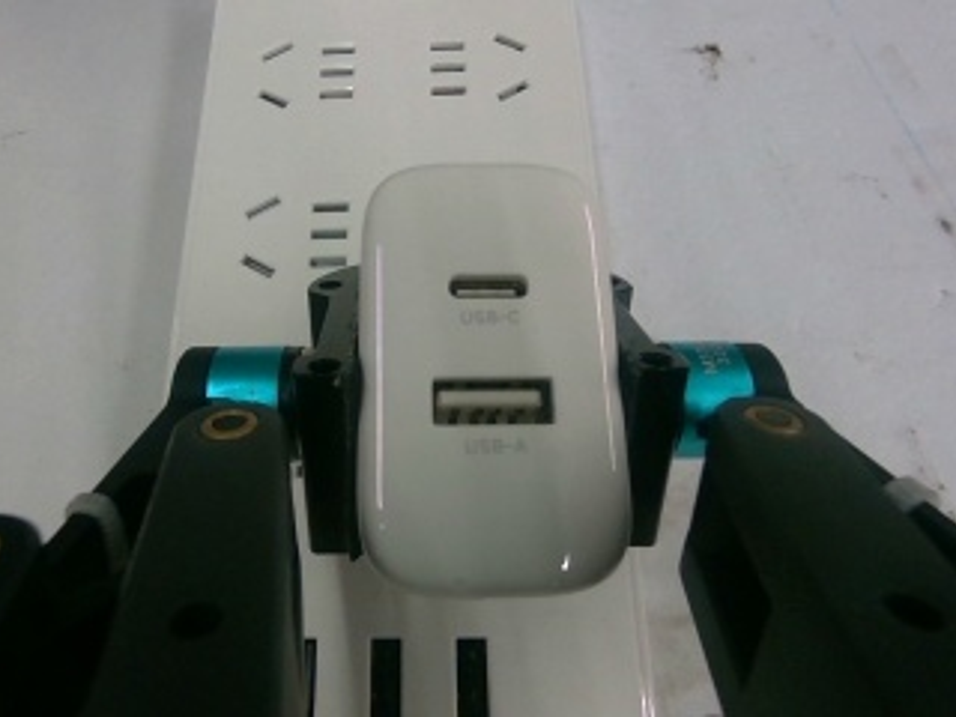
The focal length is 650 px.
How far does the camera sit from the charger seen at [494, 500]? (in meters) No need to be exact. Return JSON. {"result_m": 0.08}
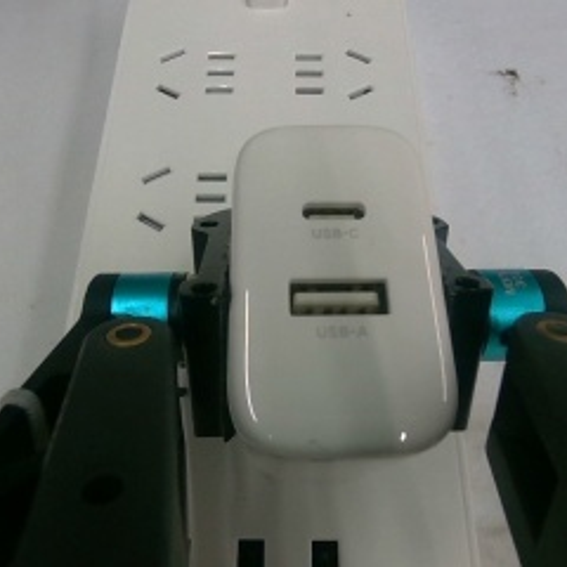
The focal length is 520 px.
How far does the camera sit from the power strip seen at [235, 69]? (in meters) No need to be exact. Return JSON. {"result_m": 0.15}
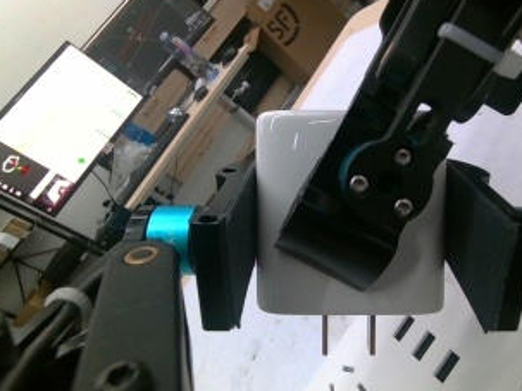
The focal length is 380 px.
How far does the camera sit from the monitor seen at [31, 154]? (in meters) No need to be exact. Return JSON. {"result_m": 1.42}
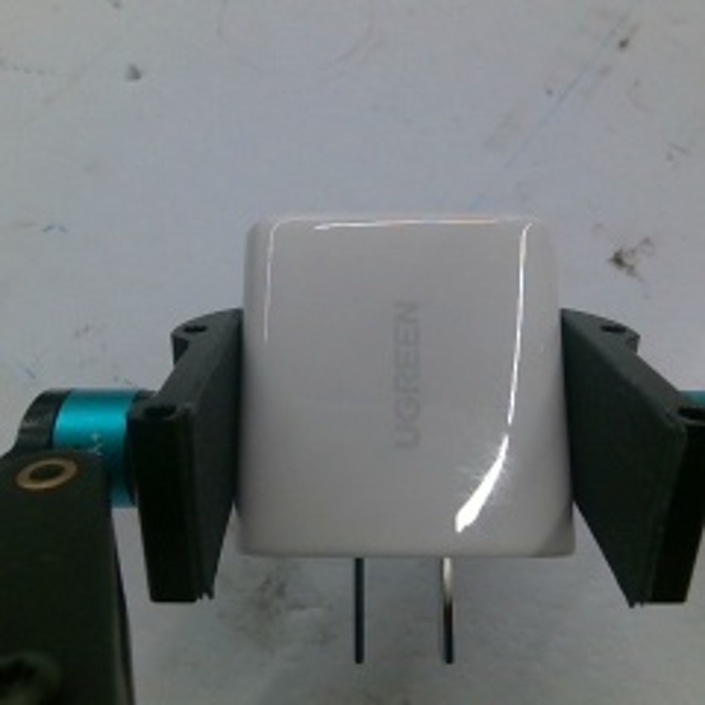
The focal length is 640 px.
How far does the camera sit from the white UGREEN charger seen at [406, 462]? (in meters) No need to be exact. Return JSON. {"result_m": 0.09}
